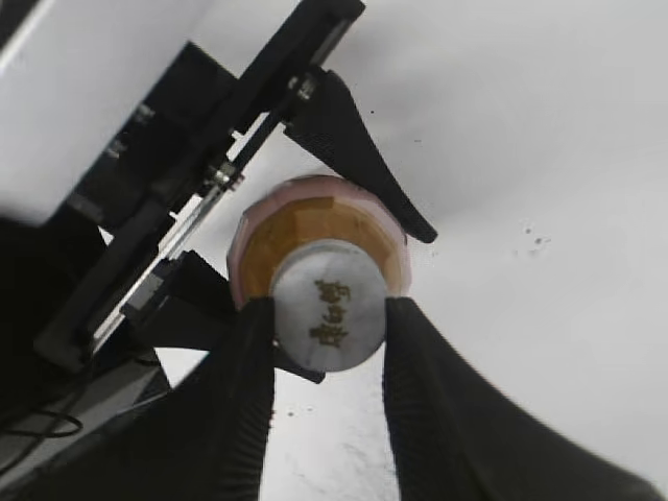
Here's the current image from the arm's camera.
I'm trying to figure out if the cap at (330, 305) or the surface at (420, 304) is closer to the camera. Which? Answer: the cap at (330, 305)
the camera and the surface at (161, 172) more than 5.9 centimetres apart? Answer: yes
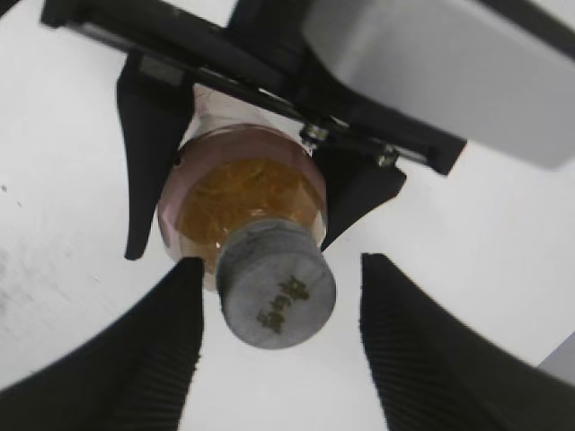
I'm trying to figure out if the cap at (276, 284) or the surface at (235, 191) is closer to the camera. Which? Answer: the cap at (276, 284)
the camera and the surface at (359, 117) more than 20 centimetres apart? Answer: no
